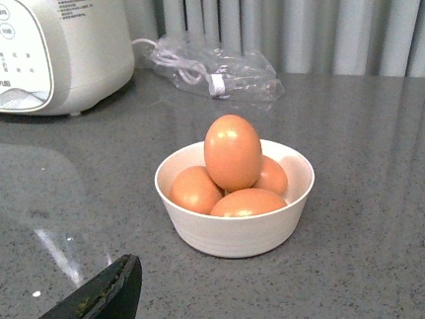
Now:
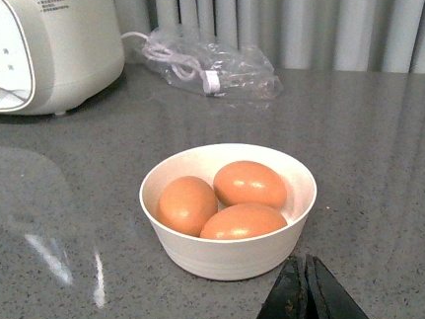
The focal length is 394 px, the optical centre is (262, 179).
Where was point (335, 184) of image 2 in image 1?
[333, 176]
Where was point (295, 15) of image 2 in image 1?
[296, 22]
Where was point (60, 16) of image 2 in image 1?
[78, 23]
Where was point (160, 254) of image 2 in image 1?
[172, 236]
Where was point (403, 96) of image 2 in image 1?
[399, 98]
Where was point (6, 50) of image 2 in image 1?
[28, 55]
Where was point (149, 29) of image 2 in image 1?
[157, 36]
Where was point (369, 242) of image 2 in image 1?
[363, 226]
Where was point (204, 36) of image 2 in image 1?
[210, 42]
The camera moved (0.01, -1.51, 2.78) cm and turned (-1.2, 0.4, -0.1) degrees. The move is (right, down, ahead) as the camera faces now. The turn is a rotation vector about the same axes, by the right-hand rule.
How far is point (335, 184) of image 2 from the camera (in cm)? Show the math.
Same point in image 1: (333, 176)
Lens distortion: small
With the camera's turn undone = (333, 176) rotated by (1.2, -0.4, 0.1) degrees = (330, 168)
Disparity in y = 168 - 184 = -16 px
Pixels from centre = 168 - 179 = -11 px
Depth = (focal length * move down - pixels from centre * move ahead) / disparity = (394 * (-1.51) - (-11) * 2.78) / (-16) = (-594.94 - (-30.58)) / (-16) = -564.36 / (-16) = 35.3 cm
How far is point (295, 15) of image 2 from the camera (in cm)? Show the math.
Same point in image 1: (296, 22)
Lens distortion: small
With the camera's turn undone = (296, 22) rotated by (1.2, -0.4, 0.1) degrees = (294, 13)
Disparity in y = 13 - 15 = -2 px, too small to triangulate
Depth ≈ 63.9 cm
